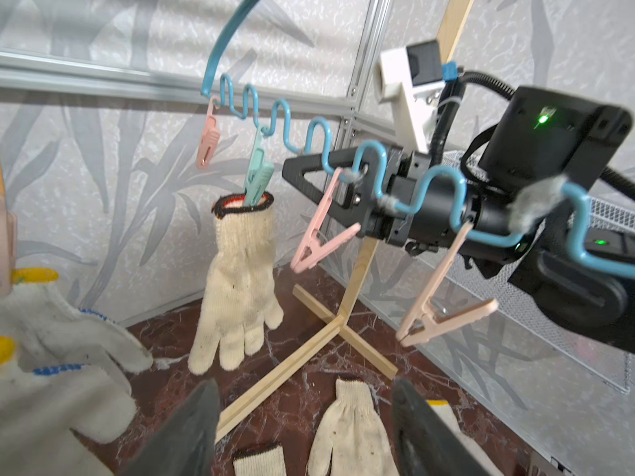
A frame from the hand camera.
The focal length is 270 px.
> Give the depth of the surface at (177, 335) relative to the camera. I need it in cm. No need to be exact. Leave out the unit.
49
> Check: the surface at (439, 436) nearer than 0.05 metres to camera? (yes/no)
no
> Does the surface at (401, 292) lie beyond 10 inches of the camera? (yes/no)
yes
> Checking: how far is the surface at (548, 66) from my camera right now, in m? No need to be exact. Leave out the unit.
0.44
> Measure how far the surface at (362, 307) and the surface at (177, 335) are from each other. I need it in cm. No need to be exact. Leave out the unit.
41
